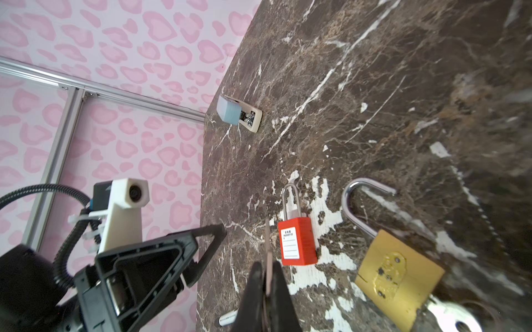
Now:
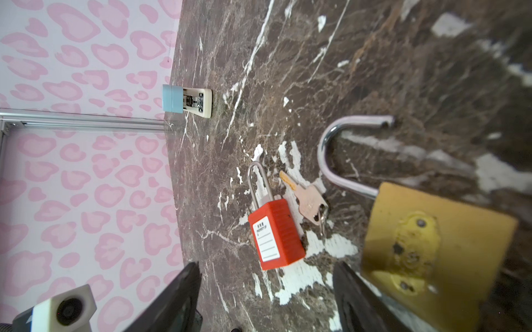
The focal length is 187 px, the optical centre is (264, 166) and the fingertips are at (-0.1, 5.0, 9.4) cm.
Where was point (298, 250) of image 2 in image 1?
[312, 257]
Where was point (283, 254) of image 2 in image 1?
[302, 257]
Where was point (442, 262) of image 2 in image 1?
[403, 284]
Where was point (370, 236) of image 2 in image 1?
[366, 260]
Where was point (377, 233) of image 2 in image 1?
[370, 259]
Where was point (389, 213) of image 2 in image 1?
[380, 249]
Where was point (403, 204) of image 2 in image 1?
[390, 246]
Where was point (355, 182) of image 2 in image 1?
[364, 223]
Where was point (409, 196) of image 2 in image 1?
[395, 242]
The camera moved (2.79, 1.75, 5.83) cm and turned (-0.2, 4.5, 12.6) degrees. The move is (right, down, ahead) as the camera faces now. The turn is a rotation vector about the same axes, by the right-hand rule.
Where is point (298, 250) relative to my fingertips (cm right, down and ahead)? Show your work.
In image 1: (312, 257)
Lens distortion: small, but non-square pixels can throw off triangulation
Depth by eye ≈ 14.0 cm
Right of the camera ≈ 2.5 cm
Down from the camera ≈ 5.9 cm
Offset = (right, down, depth) - fingertips = (2.5, 5.9, 14.0) - (-0.1, 5.0, 9.4) = (2.6, 0.9, 4.6) cm
Would closing now pinch that exact spot? no
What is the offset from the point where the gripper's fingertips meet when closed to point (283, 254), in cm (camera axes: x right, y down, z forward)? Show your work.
In image 1: (302, 257)
Lens distortion: small
Corrected for the turn = (302, 257) rotated by (0.2, -4.5, -12.6) degrees = (305, 246)
Parallax in x = 305 - 283 = 22 px
Pixels from centre = 305 - 264 = 41 px
Depth = (focal length × move right - pixels from centre × move ahead) / parallax = (187 × 2.79 - 41 × 5.83) / 22 = (521.73 - 239.03) / 22 = 282.7 / 22 = 12.8 cm
Right of the camera ≈ 1.3 cm
Down from the camera ≈ 5.7 cm
Offset = (right, down, depth) - fingertips = (1.3, 5.7, 12.8) - (-0.1, 5.0, 9.4) = (1.4, 0.7, 3.4) cm
Would closing now pinch that exact spot? no
